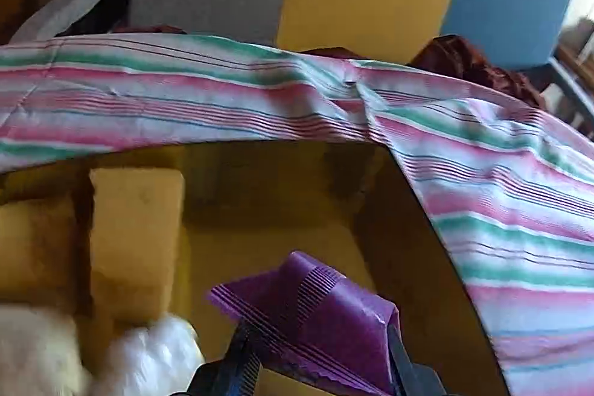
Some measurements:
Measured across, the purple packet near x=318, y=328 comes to 3 centimetres.
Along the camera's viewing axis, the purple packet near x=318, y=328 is 10 centimetres out.
